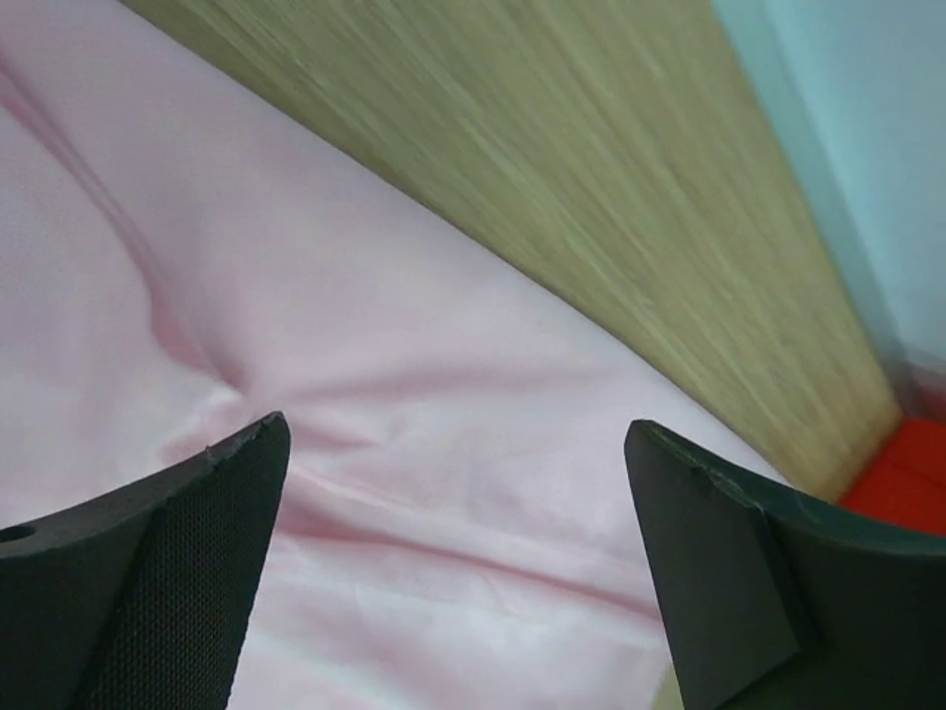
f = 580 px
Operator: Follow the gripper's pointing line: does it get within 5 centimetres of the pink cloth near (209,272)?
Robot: no
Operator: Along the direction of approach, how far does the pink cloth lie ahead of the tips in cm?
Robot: 6.0
